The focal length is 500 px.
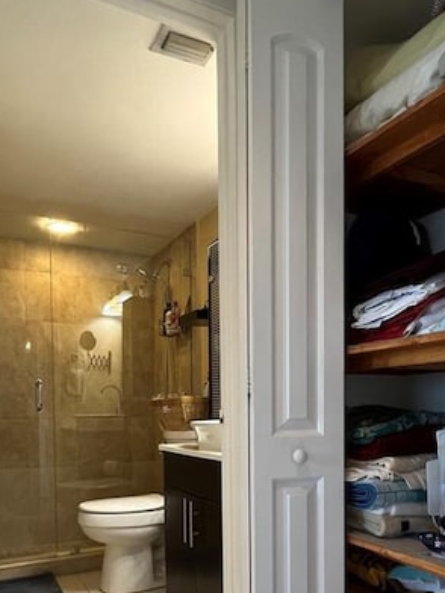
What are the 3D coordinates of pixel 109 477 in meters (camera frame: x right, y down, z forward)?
(-0.82, 1.35, 3.52)

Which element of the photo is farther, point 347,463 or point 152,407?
point 152,407

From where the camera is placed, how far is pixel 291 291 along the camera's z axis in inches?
57.2

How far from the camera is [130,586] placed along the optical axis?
2578mm

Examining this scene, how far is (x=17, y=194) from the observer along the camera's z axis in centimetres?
318

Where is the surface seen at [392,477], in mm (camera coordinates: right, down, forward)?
(503, 535, 1365)

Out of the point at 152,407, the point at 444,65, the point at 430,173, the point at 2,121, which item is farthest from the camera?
the point at 152,407

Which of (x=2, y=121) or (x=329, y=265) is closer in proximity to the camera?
(x=329, y=265)

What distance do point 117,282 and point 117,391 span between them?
0.79m

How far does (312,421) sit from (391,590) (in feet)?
2.08

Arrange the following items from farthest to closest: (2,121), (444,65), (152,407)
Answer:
(152,407) > (2,121) > (444,65)

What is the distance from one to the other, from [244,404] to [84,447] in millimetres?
2476

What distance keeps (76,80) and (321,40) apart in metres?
1.02

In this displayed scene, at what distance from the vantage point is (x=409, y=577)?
4.41 feet

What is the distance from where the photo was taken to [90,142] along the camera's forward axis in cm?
264

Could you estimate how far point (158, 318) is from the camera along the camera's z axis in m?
3.82

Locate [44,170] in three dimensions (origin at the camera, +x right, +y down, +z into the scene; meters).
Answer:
(-0.89, -0.57, 2.91)

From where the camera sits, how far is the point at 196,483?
1.98 meters

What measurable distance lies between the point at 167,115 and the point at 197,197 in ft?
2.50

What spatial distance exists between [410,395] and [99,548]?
98.0 inches

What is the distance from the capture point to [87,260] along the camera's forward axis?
380cm

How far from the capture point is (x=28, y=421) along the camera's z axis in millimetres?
3454

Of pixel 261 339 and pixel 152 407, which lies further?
pixel 152 407
